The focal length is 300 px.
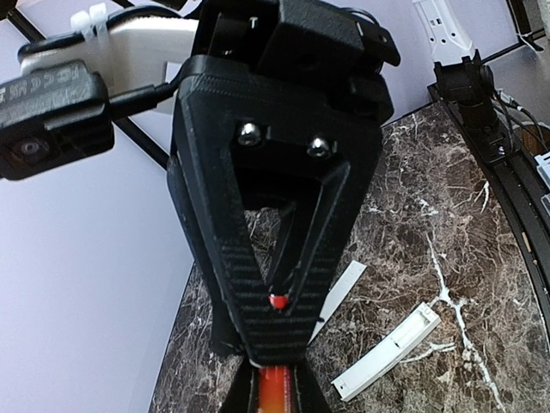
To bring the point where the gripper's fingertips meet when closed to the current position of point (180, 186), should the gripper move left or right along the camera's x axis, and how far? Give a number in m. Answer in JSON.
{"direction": "left", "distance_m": 0.032}

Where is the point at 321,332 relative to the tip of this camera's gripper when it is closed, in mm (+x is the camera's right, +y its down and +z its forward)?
(76, 128, 307)

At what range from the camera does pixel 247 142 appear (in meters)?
0.081

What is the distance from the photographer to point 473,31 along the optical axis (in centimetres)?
46.8

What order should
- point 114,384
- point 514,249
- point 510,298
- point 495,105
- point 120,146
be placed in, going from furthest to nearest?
point 120,146 > point 114,384 > point 495,105 > point 514,249 > point 510,298

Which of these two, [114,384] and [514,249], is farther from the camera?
[114,384]

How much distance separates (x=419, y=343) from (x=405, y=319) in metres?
0.040

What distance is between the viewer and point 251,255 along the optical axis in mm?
78

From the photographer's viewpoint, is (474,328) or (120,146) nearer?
(474,328)

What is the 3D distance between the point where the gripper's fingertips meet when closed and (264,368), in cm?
1.7

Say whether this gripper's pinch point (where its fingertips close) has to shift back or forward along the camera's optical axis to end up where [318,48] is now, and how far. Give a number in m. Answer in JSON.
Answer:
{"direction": "back", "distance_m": 0.020}

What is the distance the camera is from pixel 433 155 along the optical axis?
0.461 metres

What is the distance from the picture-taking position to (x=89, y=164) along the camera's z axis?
66.7 cm

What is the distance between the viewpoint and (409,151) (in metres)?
0.508

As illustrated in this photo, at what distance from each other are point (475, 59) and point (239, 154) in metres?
0.419

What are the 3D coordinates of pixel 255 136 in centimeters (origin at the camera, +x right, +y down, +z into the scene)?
(-0.3, -2.0, 8.1)

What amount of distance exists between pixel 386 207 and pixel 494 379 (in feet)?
1.046

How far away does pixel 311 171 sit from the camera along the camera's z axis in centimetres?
9.4

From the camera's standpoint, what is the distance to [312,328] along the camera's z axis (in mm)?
81

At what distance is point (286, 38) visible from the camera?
0.069 meters

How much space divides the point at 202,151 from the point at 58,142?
5.3cm

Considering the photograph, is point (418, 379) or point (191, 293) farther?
point (191, 293)

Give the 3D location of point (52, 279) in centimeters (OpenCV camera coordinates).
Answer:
(-45.6, 15.1, 49.7)

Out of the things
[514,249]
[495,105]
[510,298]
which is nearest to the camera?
[510,298]

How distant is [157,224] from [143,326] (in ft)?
0.934

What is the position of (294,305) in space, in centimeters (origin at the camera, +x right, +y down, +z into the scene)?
(0.8, 2.8, 8.1)

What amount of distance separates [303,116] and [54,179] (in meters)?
0.712
